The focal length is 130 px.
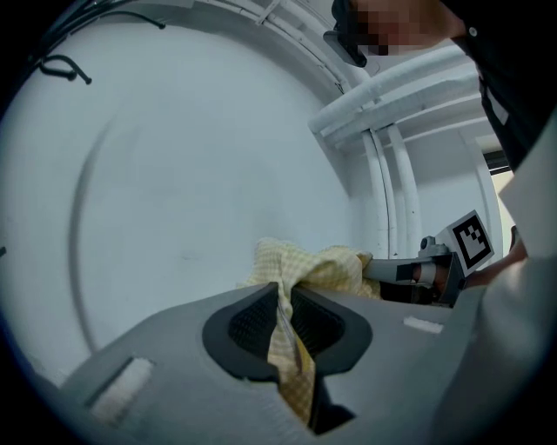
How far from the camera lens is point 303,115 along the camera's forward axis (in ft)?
2.728

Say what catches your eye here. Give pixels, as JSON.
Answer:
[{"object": "garment", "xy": [286, 334]}]

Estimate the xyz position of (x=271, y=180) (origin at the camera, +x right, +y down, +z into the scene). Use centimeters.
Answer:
(-3.6, -18.4, 60.1)

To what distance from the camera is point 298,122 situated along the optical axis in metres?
0.786

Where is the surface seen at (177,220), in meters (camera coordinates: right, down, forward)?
(-0.332, 0.003, 0.373)

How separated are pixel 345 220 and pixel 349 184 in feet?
1.102

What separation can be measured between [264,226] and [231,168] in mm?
278

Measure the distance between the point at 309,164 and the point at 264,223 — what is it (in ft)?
1.612

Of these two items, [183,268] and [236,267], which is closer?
[183,268]

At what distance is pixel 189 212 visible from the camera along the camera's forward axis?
1.301ft

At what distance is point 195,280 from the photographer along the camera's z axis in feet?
1.240

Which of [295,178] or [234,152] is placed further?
[295,178]

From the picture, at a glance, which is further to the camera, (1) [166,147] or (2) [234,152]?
(2) [234,152]

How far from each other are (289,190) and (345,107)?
67.8cm

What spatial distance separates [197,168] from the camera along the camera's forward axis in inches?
16.70

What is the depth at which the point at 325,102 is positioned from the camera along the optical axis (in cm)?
111.1

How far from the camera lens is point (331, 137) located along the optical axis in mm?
870

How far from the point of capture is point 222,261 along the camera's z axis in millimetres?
440
